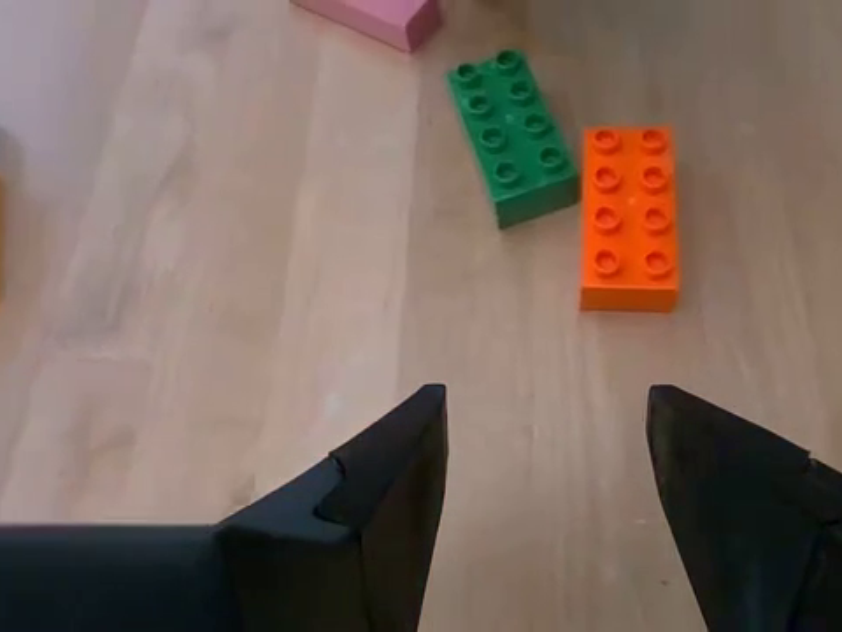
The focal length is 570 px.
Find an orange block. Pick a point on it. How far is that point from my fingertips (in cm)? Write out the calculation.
Where the fingertips would meet: pixel (546, 421), depth ~ 11.0 cm
Orange block: pixel (632, 215), depth ~ 19.0 cm
Ahead = object depth - fingertip depth = 19.0 - 11.0 = 8.0 cm
Right of the fingertips ~ 3.6 cm
Down from the fingertips ~ -5.5 cm
Total distance = sqrt(ahead**2 + right**2 + down**2) = sqrt(8.0**2 + 3.6**2 + (-5.5)**2) = 10.4 cm
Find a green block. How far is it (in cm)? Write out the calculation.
Pixel: (513, 136)
Opposite edges: (475, 149), (555, 120)
Apparent size = sqrt((555 - 475)**2 + (149 - 120)**2) = 85 px
Physical size ~ 3.1 cm
Distance from the camera = focal length * physical size / apparent size = 570 * 3.1 / 85 = 20.8 cm
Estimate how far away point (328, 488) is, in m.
0.067
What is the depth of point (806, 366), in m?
0.186
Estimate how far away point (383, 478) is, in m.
0.070
